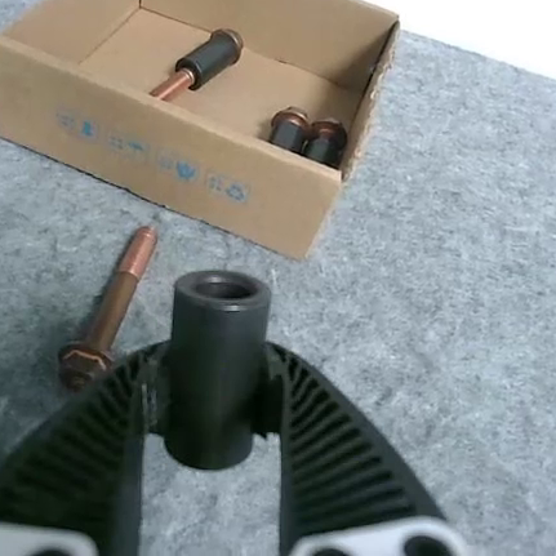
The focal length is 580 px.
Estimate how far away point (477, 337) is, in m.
0.25
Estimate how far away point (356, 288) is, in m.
0.25
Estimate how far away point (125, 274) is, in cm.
22.3
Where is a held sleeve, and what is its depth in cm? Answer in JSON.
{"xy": [218, 350], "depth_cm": 11.4}
